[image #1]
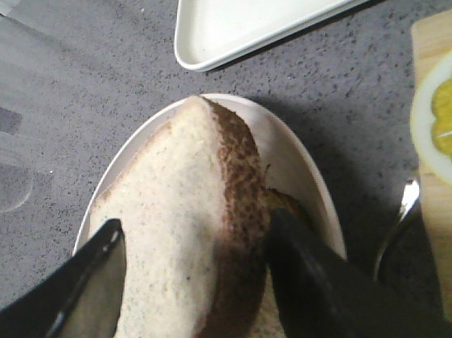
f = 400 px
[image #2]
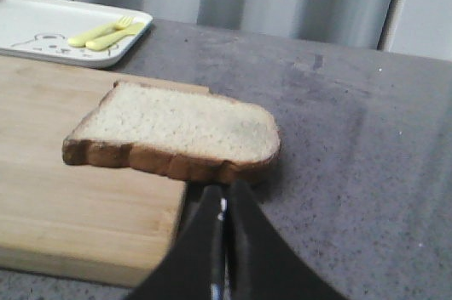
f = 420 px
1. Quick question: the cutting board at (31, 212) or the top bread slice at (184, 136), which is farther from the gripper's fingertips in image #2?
the top bread slice
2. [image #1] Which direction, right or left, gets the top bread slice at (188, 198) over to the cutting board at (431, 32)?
right
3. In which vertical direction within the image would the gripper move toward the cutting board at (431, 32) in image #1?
up
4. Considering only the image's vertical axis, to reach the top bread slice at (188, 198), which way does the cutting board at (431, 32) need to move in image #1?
down
